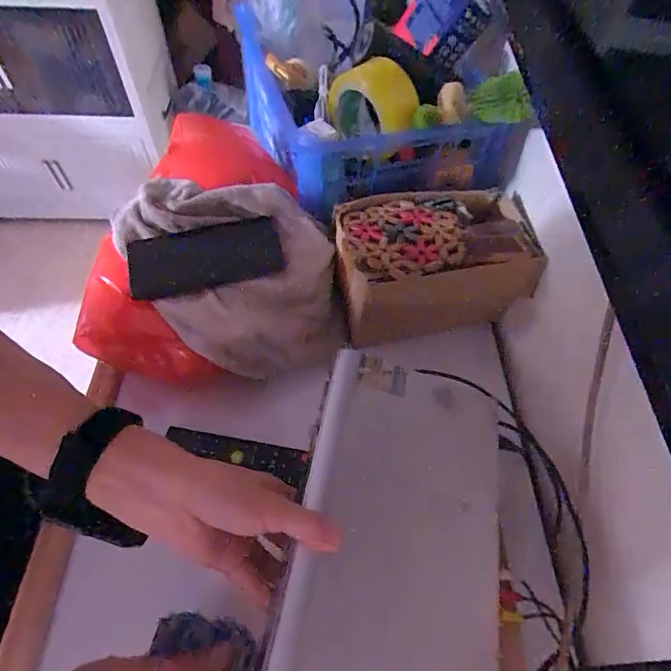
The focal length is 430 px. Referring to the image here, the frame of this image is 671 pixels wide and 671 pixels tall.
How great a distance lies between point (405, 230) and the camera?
467 mm

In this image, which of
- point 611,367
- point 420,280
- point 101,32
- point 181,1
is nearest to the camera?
point 611,367

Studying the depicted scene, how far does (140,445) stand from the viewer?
10.85 inches

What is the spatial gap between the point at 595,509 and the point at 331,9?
0.799 meters

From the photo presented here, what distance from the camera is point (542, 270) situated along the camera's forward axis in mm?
477

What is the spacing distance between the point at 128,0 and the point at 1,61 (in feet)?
1.404

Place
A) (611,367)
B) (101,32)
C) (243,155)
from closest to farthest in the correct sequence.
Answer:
(611,367), (243,155), (101,32)

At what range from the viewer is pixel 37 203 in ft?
5.277

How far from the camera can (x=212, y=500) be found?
0.271 metres

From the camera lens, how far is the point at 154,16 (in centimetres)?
149.1

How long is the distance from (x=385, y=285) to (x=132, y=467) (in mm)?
277

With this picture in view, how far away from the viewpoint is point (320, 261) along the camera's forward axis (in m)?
0.509

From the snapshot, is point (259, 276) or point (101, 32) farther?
point (101, 32)

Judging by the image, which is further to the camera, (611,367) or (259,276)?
(259,276)

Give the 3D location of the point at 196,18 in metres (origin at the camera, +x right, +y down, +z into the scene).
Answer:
(-0.485, -1.105, 1.498)

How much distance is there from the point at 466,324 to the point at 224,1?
154.9 centimetres

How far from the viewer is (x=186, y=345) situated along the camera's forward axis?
1.456 feet

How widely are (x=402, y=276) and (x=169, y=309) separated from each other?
0.802 feet

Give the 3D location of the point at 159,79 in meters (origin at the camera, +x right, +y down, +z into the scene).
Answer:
(-0.616, -0.897, 1.502)

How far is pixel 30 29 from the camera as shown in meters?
1.227

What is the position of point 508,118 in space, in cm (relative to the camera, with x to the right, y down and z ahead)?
(18.5, -23.3, 46.0)

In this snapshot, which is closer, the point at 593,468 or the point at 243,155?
the point at 593,468

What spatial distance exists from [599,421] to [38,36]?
66.19 inches
